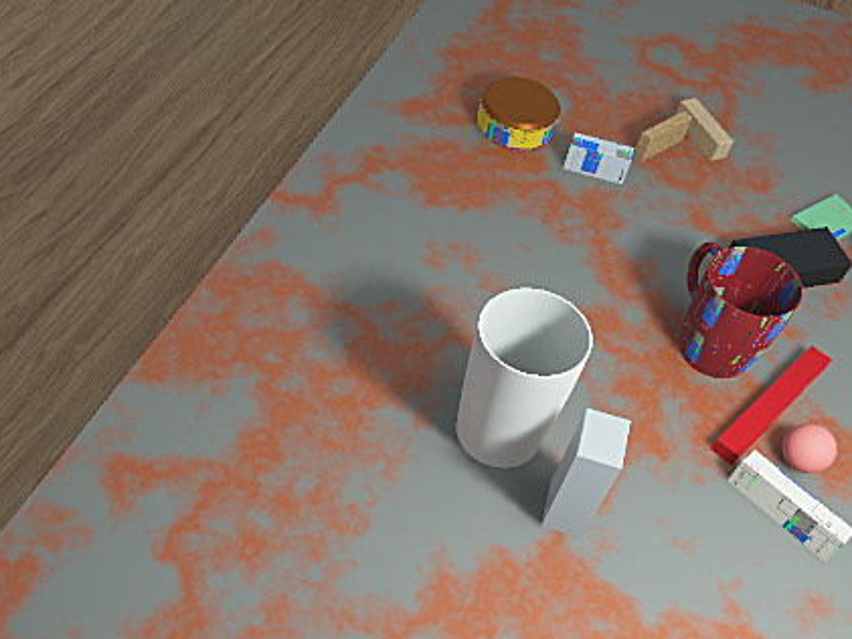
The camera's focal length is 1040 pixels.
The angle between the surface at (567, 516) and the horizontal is 90 degrees.
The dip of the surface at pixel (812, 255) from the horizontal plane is 0 degrees.
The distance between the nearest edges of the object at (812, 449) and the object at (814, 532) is 29 millimetres.
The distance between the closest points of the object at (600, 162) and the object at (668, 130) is 27 millimetres.
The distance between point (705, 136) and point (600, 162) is 137 millimetres.
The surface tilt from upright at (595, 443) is 90 degrees.
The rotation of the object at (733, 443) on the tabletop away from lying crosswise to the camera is 47 degrees.
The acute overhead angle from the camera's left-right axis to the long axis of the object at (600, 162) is 15 degrees.
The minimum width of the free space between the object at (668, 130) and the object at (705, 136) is 12 millimetres.
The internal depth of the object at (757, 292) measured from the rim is 94 millimetres.
